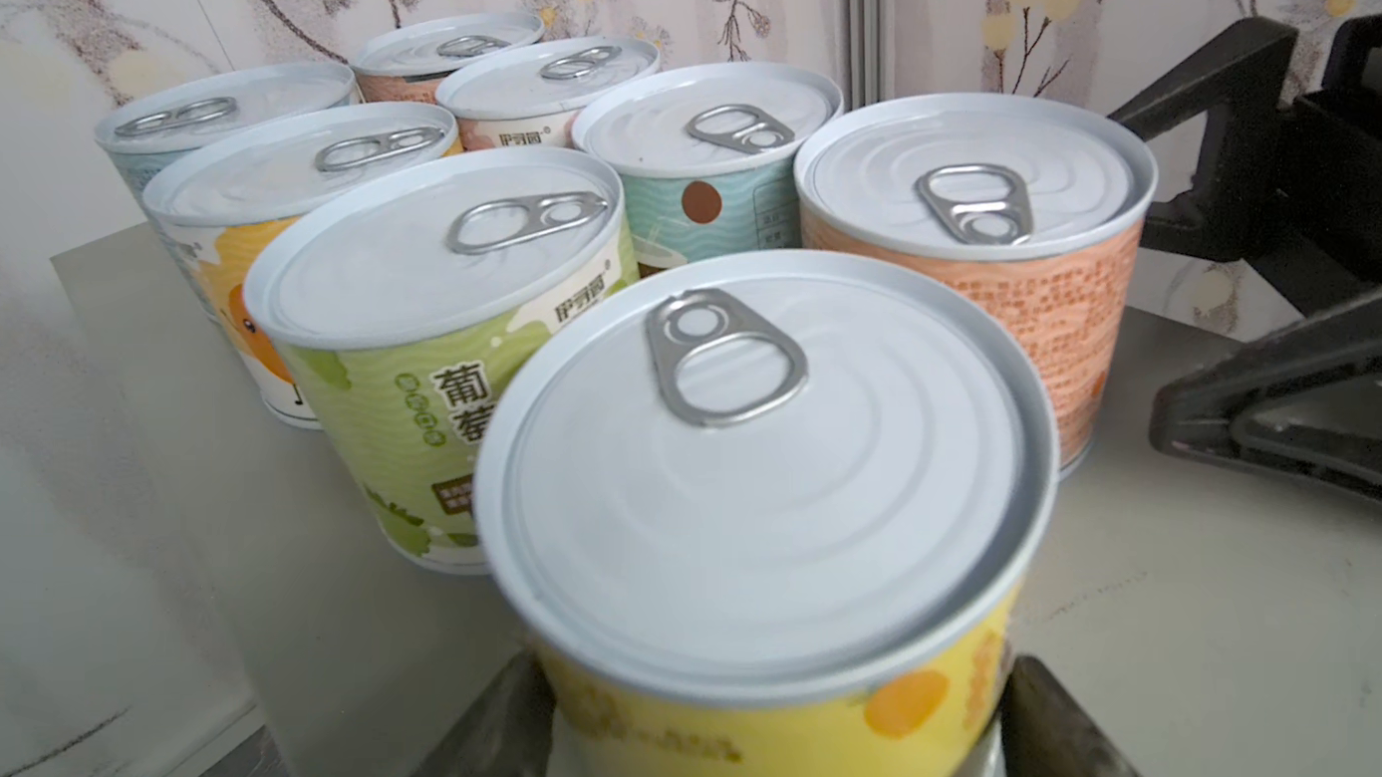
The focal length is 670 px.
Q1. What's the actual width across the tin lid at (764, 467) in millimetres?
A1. 70

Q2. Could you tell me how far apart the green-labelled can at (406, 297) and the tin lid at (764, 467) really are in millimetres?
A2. 81

